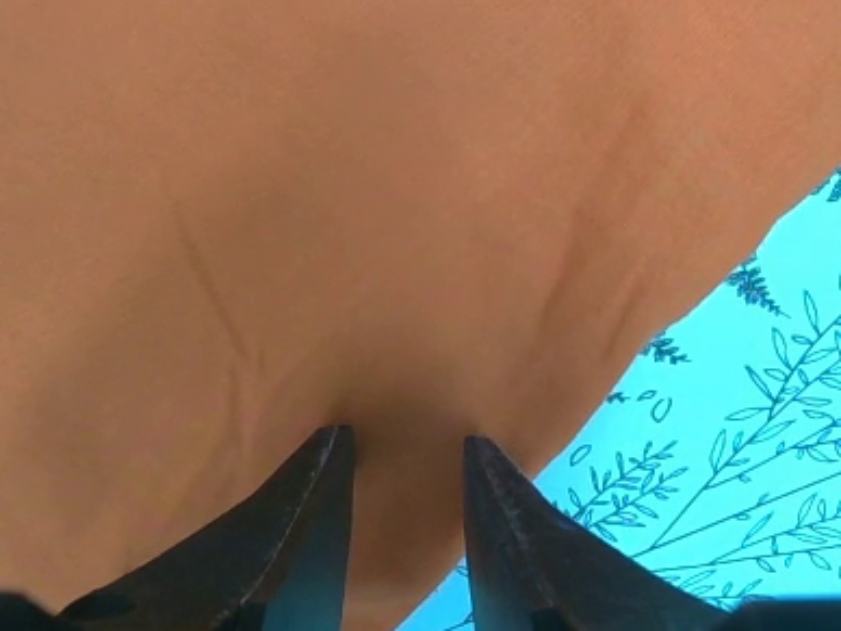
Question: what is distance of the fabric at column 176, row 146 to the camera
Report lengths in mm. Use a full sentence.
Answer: From the viewpoint of this photo, the fabric at column 176, row 146 is 126 mm away.

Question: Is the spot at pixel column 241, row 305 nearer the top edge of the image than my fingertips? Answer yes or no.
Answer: Yes.

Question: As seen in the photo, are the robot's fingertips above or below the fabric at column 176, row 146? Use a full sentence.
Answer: The robot's fingertips appear below the fabric at column 176, row 146 in the photo.

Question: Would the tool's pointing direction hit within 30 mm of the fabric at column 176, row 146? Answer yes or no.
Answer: no

